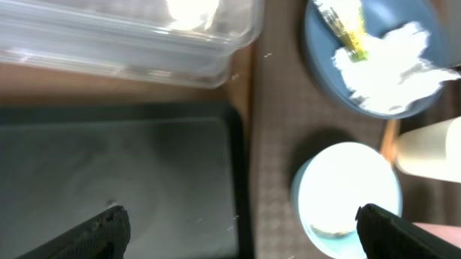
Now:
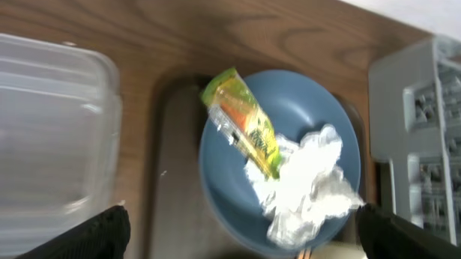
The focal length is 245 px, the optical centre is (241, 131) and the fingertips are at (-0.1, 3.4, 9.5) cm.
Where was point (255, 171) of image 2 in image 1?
[344, 56]
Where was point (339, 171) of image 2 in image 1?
[423, 64]
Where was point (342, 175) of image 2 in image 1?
[429, 65]
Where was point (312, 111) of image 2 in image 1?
[396, 12]
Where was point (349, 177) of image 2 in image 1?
[438, 64]
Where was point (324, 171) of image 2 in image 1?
[409, 62]
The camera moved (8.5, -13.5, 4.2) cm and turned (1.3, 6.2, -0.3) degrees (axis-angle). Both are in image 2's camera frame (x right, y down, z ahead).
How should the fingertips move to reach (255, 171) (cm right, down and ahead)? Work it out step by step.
Match in image 1: (344, 56)
Lens distortion: small
Corrected for the turn = (344, 56) rotated by (-1.3, -6.2, 0.3) degrees = (314, 65)
Shift in y = 65 − 171 = -106 px
Pixels from centre = 65 − 131 = -66 px
Depth = (focal length × move down − pixels from centre × move ahead) ÷ shift = (245 × (-13.5) − (-66) × 4.2) ÷ (-106) = (-3307.5 − (-277.2)) ÷ (-106) = -3030.3 ÷ (-106) = 28.6 cm
Right of the camera = (x − centre x) × depth ÷ focal length = (255 − 241) × 28.6 ÷ 245 = 1.6 cm
Down from the camera = (y − centre y) × depth ÷ focal length = (171 − 131) × 28.6 ÷ 245 = 4.7 cm
Offset = (right, down, depth) − fingertips = (1.6, 4.7, 28.6) − (-0.1, 3.4, 9.5) = (1.7, 1.3, 19.1) cm
Is that point where the fingertips would close? no
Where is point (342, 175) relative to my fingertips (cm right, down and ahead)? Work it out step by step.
Match in image 1: (429, 65)
Lens distortion: small
Corrected for the turn = (429, 65) rotated by (-1.3, -6.2, 0.3) degrees = (389, 76)
Shift in y = 76 − 175 = -99 px
Pixels from centre = 76 − 131 = -55 px
Depth = (focal length × move down − pixels from centre × move ahead) ÷ shift = (245 × (-13.5) − (-55) × 4.2) ÷ (-99) = (-3307.5 − (-231)) ÷ (-99) = -3076.5 ÷ (-99) = 31.1 cm
Right of the camera = (x − centre x) × depth ÷ focal length = (342 − 241) × 31.1 ÷ 245 = 12.8 cm
Down from the camera = (y − centre y) × depth ÷ focal length = (175 − 131) × 31.1 ÷ 245 = 5.6 cm
Offset = (right, down, depth) − fingertips = (12.8, 5.6, 31.1) − (-0.1, 3.4, 9.5) = (12.9, 2.2, 21.6) cm
Is that point where the fingertips would close? no
